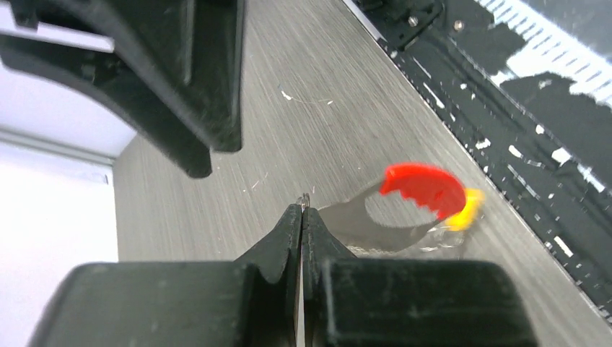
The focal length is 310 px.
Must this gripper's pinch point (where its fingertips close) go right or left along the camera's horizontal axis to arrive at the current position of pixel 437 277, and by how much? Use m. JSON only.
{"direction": "right", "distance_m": 0.017}

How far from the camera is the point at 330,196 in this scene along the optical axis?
402mm

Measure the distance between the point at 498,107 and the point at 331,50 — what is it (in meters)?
0.245

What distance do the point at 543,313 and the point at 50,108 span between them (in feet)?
3.035

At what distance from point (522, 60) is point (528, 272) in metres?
0.200

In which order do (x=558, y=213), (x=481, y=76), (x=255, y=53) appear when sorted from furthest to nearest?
(x=255, y=53) → (x=481, y=76) → (x=558, y=213)

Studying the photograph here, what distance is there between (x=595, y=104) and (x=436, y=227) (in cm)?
16.7

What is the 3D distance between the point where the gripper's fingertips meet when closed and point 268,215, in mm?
318

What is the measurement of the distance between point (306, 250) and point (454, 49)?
343mm

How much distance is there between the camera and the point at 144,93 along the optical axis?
18.0 cm

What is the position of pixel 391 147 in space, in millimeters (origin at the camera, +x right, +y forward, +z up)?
(101, 367, 33)

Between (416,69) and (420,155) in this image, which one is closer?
(420,155)

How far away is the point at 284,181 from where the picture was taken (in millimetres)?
454

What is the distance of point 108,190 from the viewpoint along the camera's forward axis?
81.8 centimetres

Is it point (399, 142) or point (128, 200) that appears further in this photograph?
point (128, 200)

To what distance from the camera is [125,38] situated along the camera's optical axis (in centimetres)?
12.3

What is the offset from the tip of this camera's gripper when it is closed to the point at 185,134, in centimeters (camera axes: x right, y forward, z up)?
(-7.0, 3.7, 4.3)

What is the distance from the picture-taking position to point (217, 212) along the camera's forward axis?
530 mm

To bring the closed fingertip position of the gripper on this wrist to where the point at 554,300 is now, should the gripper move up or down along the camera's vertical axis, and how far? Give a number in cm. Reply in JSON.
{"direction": "down", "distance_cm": 8.3}

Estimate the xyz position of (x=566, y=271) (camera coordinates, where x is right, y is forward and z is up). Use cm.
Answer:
(21.1, 24.9, -7.7)

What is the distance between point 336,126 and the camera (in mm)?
423

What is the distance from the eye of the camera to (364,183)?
0.377 m

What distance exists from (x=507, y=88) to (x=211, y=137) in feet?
0.985

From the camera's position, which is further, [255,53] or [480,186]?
[255,53]

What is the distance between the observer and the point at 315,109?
1.480 feet

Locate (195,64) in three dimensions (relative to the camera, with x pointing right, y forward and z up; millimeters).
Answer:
(-48, 136, 49)

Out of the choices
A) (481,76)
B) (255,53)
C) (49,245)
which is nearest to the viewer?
(481,76)
